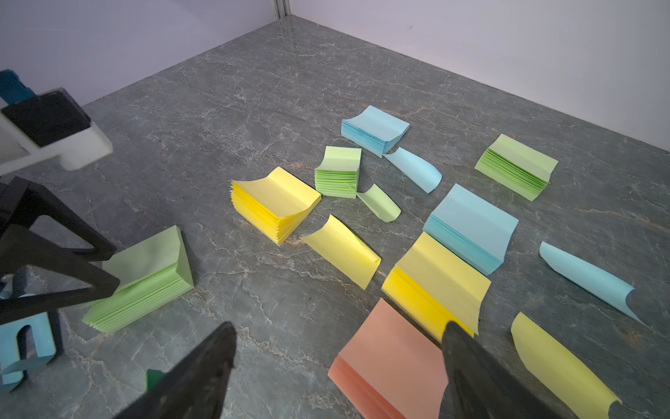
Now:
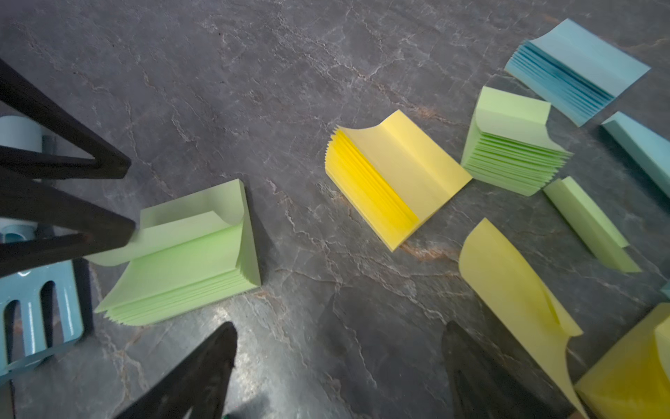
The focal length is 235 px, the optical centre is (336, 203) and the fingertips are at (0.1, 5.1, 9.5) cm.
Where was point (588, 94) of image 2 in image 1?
[376, 141]
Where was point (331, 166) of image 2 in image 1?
[237, 205]
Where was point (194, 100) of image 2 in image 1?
[142, 185]
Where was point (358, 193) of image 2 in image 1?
[254, 217]
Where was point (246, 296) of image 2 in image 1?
[184, 296]
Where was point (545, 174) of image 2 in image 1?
[353, 184]
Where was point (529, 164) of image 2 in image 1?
[343, 180]
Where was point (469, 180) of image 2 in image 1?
[319, 196]
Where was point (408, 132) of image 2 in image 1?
[285, 177]
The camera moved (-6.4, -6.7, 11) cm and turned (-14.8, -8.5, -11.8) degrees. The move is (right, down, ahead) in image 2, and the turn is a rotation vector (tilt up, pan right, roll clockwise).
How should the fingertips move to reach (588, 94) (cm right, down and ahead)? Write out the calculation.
Match in image 1: (376, 141)
Lens distortion: small
With the camera's turn undone = (376, 141) rotated by (14.8, 8.5, 11.8) degrees = (440, 81)
Parallax in x = 440 - 588 = -148 px
Pixels from centre = 440 - 336 = 104 px
Depth = (focal length × move right - pixels from centre × move ahead) / parallax = (235 × (-6.4) - 104 × 11) / (-148) = (-1504 - 1144) / (-148) = -2648 / (-148) = 17.9 cm
Right of the camera ≈ 19.3 cm
Down from the camera ≈ -7.8 cm
Offset = (right, down, depth) - fingertips = (19.3, -7.8, 17.9) - (0.1, 5.1, 9.5) = (19.2, -12.9, 8.4) cm
Is that point where the fingertips would close? no
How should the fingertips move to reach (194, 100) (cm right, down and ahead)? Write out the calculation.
Match in image 1: (142, 185)
Lens distortion: small
With the camera's turn undone = (142, 185) rotated by (14.8, 8.5, 11.8) degrees = (196, 91)
Parallax in y = 91 - 100 = -9 px, too small to triangulate
Depth by eye ≈ 22.2 cm
Right of the camera ≈ -13.4 cm
Down from the camera ≈ -9.1 cm
Offset = (right, down, depth) - fingertips = (-13.4, -9.1, 22.2) - (0.1, 5.1, 9.5) = (-13.5, -14.2, 12.7) cm
Is that point where the fingertips would close? no
